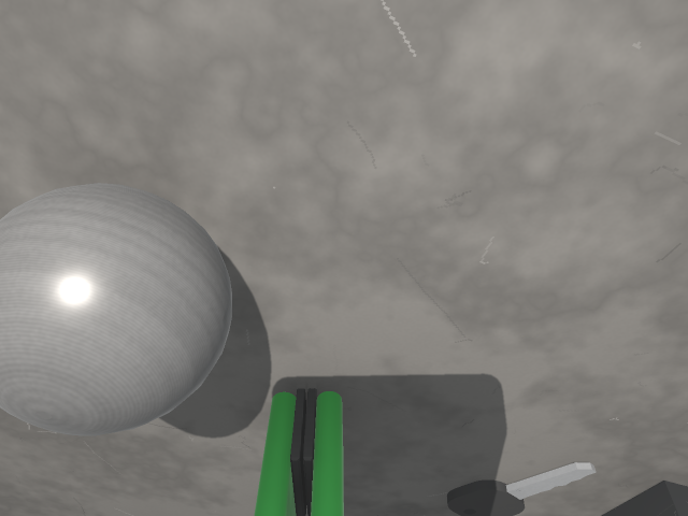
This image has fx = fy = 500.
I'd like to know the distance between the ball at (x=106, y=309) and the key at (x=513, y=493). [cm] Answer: 13.6 centimeters
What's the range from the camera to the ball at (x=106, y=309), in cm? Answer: 6.4 centimeters
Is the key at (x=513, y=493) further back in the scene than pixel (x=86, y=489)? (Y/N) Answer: N
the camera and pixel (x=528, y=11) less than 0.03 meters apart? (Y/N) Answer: N
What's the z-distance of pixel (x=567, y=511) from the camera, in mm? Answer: 162 millimeters
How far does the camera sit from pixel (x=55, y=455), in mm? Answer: 163 millimeters
